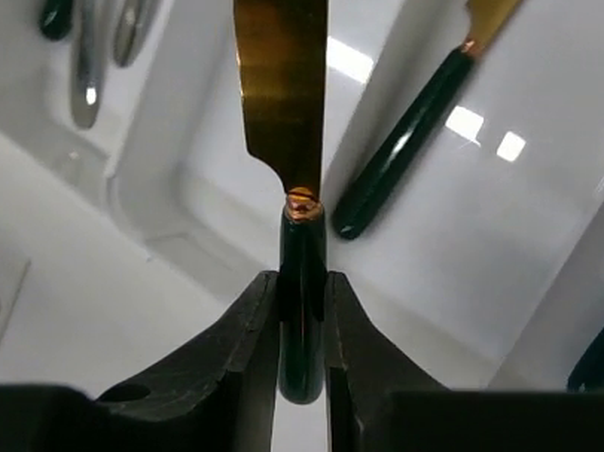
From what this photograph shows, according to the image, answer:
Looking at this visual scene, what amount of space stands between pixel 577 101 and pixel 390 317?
104 mm

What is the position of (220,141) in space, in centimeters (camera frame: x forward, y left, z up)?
(25.6, 3.5, 3.7)

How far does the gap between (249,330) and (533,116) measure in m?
0.138

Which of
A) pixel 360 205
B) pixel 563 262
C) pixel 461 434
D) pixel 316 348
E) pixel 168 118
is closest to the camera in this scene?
pixel 461 434

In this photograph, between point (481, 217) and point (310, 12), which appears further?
point (481, 217)

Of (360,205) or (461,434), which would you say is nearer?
(461,434)

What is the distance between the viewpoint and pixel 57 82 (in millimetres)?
305

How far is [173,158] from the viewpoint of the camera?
258 mm

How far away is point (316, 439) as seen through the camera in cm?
26.3

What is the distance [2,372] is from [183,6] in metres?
0.272

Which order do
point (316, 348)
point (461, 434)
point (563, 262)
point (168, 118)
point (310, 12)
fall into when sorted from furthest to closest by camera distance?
point (168, 118), point (563, 262), point (316, 348), point (310, 12), point (461, 434)

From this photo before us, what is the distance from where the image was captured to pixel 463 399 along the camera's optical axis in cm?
3.3

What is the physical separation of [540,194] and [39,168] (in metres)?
0.212

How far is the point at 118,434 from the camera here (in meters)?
0.044

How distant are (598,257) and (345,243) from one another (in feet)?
0.302

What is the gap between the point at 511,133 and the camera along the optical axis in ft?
0.649

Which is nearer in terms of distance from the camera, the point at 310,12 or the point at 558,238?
the point at 310,12

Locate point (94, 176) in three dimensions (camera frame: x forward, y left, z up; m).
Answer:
(0.279, 0.098, 0.024)

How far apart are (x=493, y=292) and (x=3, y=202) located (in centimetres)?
28.2

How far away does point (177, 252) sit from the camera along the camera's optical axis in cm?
24.3

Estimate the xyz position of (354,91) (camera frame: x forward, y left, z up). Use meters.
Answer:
(0.224, -0.020, 0.052)

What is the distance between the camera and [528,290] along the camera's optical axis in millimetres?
203

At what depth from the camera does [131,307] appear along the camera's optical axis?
30.7 cm
